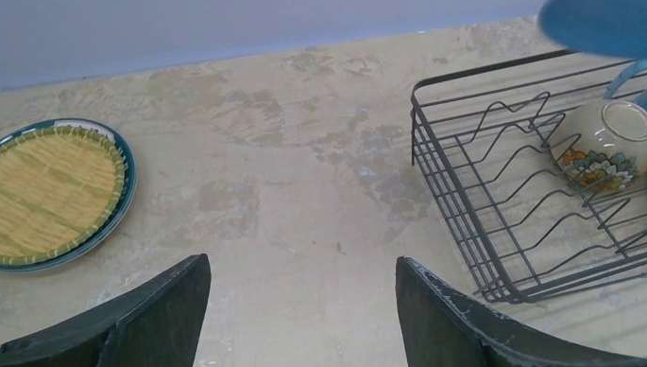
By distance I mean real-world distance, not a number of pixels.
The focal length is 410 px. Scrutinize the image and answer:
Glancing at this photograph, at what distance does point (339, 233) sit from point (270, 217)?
84mm

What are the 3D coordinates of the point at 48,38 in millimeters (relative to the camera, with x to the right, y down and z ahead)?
(-372, -196, 550)

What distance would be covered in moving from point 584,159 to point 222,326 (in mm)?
447

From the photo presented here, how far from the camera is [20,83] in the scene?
1.945 feet

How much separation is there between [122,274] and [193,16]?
357 millimetres

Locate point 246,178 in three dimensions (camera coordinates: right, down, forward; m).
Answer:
(-0.097, -0.006, 0.510)

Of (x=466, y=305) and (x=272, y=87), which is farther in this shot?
(x=272, y=87)

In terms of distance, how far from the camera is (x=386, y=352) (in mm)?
408

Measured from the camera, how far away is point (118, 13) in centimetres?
54.3

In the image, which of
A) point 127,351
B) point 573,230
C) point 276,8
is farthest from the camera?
point 276,8

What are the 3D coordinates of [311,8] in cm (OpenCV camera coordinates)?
(-1.8, -25.3, 59.7)

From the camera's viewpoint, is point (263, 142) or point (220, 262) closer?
point (220, 262)

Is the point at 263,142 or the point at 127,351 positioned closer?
the point at 127,351

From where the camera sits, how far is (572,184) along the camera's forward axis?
1.677 ft

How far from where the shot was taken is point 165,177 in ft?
1.669

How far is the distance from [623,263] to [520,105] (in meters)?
0.254

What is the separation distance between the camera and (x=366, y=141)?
544mm

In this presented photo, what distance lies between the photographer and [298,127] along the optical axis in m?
0.554

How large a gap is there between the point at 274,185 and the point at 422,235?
189 millimetres

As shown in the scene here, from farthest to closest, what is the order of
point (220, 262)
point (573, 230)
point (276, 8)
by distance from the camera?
point (276, 8), point (573, 230), point (220, 262)

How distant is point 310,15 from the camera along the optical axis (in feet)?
1.996

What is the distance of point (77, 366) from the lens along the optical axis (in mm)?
67

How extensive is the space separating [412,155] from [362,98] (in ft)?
0.403
